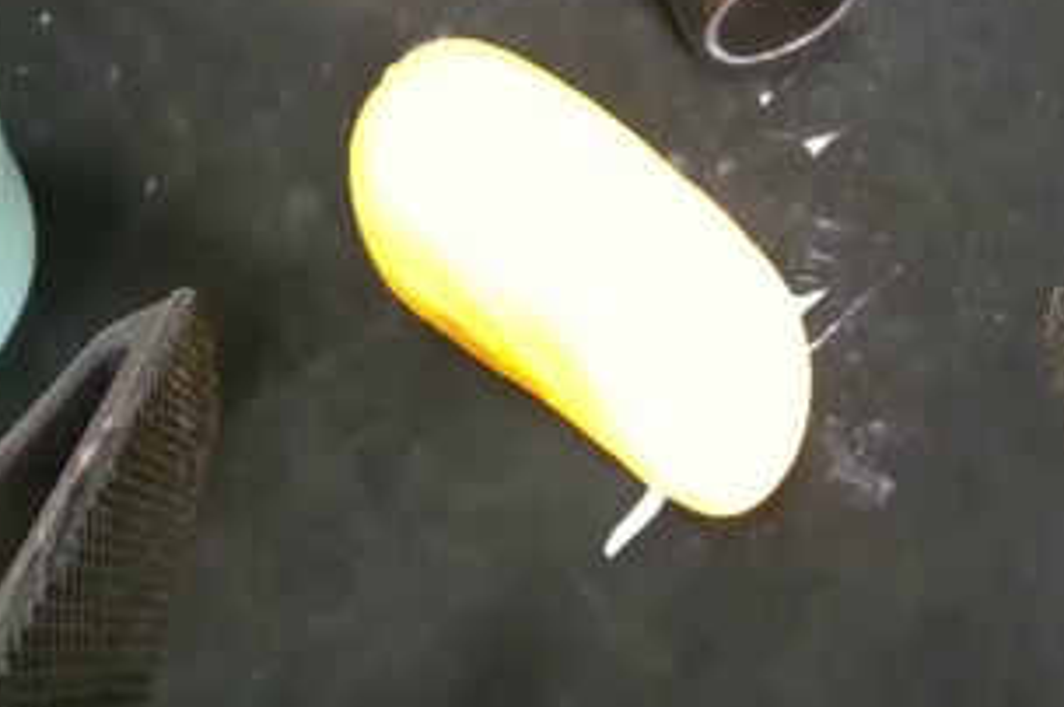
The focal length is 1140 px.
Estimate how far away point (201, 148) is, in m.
0.257
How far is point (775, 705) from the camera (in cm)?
26.1
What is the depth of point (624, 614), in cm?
25.7
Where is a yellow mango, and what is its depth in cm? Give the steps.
Location: (547, 239)
Edge pixels: (364, 105), (802, 425)
Apparent size = sqrt((802 - 364)^2 + (425 - 105)^2) = 542 px
Real size ≈ 11.5 cm
Distance = focal length * real size / apparent size = 1140 * 11.5 / 542 = 24.2 cm
